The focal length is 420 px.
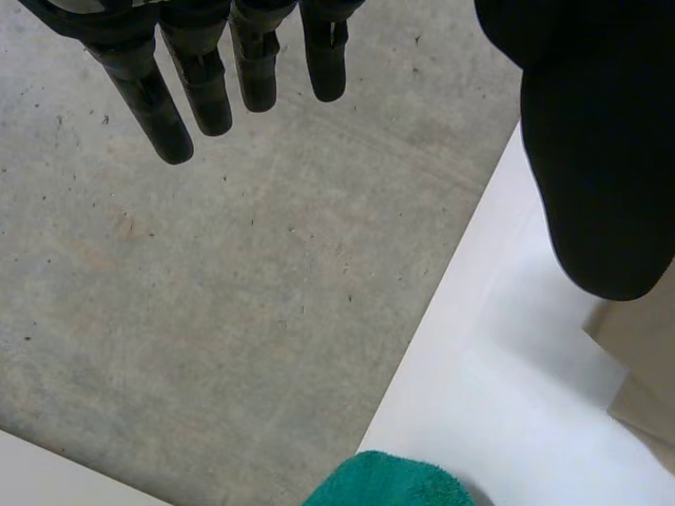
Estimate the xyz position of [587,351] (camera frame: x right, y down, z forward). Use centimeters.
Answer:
(13.9, 5.3, 22.9)

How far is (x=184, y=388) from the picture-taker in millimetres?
560

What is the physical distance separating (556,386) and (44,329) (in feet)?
1.99

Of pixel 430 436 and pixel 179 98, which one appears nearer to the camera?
pixel 430 436

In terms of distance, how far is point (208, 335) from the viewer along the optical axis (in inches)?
21.88

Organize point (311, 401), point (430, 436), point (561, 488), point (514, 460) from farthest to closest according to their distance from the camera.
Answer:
point (311, 401) > point (430, 436) > point (514, 460) > point (561, 488)

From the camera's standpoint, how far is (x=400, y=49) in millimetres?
537

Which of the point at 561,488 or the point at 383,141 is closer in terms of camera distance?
the point at 561,488

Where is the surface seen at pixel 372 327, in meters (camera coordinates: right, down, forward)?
(0.046, 0.096, 0.560)

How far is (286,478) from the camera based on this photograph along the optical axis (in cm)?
57.2

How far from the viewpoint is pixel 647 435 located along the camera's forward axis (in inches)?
6.87

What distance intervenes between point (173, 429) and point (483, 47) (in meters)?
0.66

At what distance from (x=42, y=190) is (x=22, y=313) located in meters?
0.17

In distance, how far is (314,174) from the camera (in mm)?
545

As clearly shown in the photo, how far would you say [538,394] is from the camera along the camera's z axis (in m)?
0.25

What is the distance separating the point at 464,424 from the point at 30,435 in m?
0.58

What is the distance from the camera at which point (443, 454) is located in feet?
1.08

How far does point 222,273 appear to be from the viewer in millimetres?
550

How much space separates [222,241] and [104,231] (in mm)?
155

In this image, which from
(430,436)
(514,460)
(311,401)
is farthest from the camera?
(311,401)

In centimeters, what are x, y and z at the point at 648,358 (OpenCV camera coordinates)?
(14.3, 4.8, 19.0)

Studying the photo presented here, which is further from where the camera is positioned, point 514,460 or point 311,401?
point 311,401

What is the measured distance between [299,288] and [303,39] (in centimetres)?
32.5
